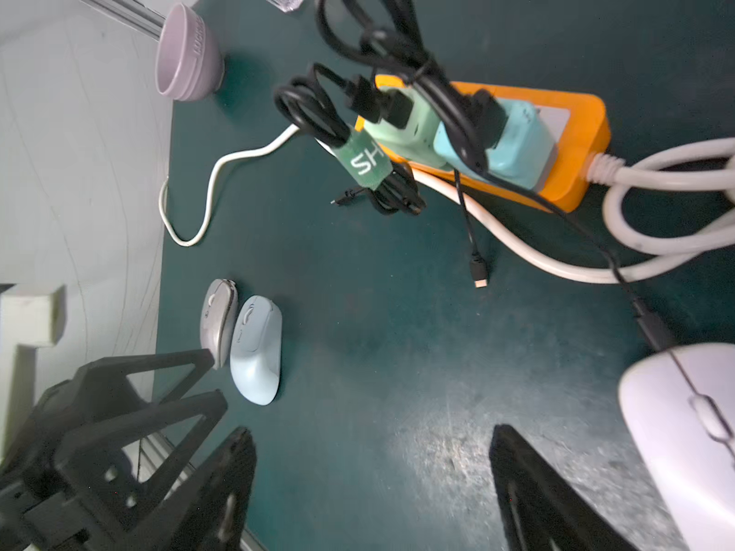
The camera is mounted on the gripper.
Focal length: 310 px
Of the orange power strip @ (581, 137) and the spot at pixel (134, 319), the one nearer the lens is the orange power strip @ (581, 137).
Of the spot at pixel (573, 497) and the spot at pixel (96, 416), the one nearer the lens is the spot at pixel (573, 497).
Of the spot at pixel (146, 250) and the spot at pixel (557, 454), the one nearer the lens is the spot at pixel (557, 454).
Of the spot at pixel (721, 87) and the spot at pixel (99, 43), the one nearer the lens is the spot at pixel (721, 87).
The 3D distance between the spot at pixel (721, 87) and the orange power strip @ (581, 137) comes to sixty-five millimetres.
